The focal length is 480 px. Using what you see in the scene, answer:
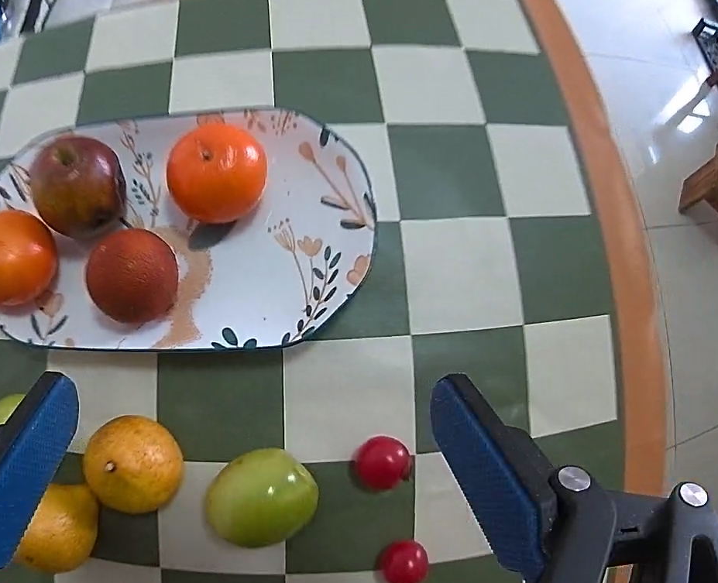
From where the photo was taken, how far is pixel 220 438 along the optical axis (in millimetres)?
277

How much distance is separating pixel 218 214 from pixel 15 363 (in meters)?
0.182

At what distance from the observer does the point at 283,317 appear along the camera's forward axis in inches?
11.04

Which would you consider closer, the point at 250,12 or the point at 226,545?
the point at 226,545

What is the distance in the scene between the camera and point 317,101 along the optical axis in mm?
333

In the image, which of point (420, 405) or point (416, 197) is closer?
point (420, 405)

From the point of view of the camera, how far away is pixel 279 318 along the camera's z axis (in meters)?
0.281

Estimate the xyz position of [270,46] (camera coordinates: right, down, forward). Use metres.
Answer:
(-0.064, -0.195, 0.341)

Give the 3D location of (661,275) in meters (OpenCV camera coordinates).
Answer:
(0.865, -0.022, 1.157)

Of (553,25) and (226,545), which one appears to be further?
(553,25)

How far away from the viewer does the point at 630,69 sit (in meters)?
1.319

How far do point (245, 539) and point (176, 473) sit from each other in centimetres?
5.5

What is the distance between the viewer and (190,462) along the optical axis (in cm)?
27.1

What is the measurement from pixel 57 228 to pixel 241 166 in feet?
0.402

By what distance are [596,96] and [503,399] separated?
0.882ft

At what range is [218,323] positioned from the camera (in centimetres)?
27.7

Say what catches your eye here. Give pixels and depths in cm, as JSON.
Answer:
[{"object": "dark red apple", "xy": [79, 184], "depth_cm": 23.9}, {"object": "floral oval plate", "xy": [301, 262], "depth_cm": 29.6}, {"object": "yellow citrus", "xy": [132, 464], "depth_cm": 21.8}]

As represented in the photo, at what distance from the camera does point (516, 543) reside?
7.5cm
